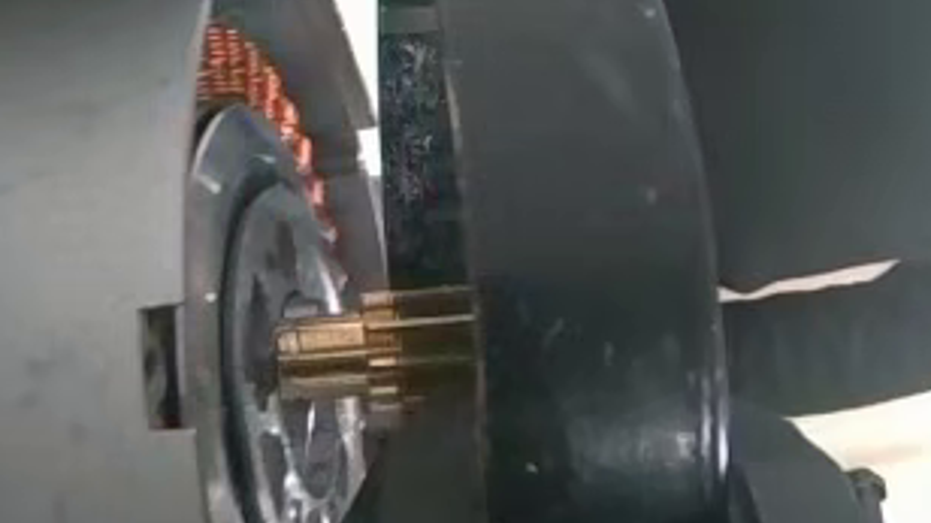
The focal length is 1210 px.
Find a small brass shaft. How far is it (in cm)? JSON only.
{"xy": [388, 355], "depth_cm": 11.1}
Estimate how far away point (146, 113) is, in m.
0.105
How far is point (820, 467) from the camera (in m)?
0.078
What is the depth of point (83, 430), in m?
0.097
